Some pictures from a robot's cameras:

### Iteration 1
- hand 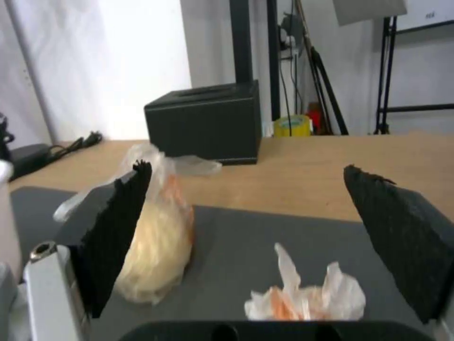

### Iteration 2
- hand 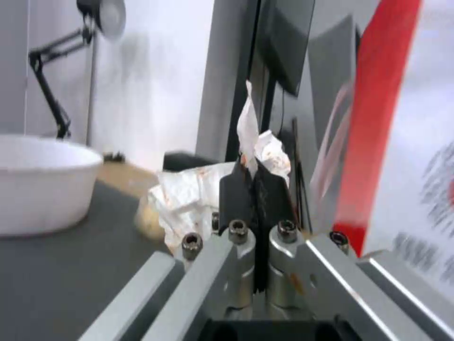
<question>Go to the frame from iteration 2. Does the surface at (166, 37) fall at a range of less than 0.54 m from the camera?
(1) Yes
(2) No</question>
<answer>(2) No</answer>
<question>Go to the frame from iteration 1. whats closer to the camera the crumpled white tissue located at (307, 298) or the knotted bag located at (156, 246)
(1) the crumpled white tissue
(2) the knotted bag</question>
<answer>(1) the crumpled white tissue</answer>
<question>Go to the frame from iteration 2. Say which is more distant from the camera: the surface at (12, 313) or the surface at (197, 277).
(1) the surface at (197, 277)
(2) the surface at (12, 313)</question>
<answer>(2) the surface at (12, 313)</answer>
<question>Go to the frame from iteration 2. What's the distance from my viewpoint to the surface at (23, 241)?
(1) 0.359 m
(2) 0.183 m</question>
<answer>(1) 0.359 m</answer>
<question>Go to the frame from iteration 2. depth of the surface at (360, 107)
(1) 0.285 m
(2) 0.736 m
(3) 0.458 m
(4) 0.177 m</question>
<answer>(4) 0.177 m</answer>
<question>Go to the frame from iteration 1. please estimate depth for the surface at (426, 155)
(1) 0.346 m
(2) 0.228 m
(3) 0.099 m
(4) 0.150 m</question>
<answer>(1) 0.346 m</answer>
